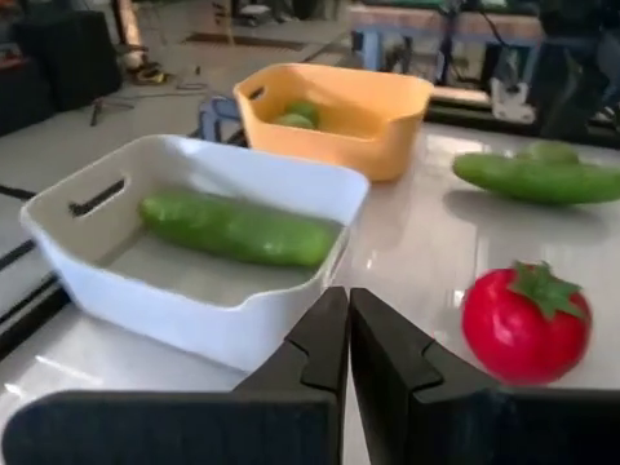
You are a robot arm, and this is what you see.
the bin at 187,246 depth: 33.9 centimetres
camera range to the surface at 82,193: 29.8 centimetres
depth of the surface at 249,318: 21.9 centimetres
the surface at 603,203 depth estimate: 41.9 centimetres
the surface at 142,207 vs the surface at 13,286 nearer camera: the surface at 142,207
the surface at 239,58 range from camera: 423.0 centimetres
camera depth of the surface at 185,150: 34.1 centimetres
